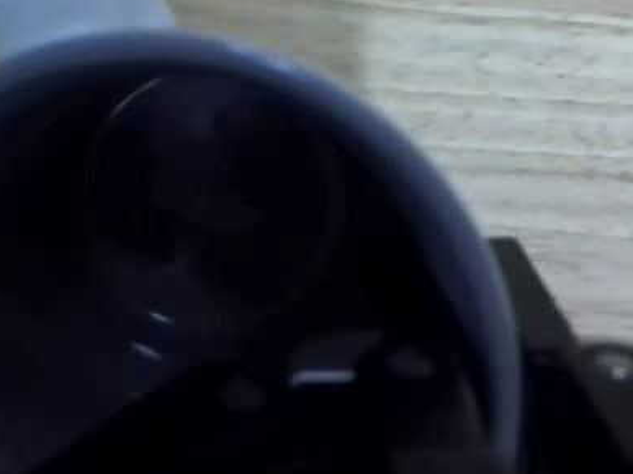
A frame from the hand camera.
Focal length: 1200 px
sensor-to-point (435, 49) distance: 0.273 m
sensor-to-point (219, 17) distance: 0.269 m
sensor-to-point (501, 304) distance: 0.140 m
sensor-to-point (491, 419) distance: 0.140 m
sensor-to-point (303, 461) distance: 0.123 m
